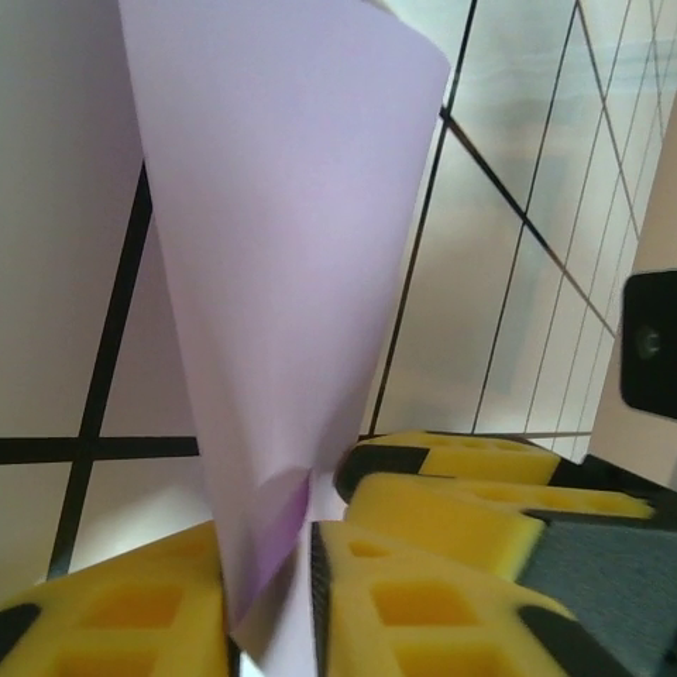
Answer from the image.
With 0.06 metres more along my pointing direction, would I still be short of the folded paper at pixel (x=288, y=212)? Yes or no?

no

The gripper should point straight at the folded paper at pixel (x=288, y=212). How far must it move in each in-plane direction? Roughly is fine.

0.00 metres to the right; 0.05 metres up

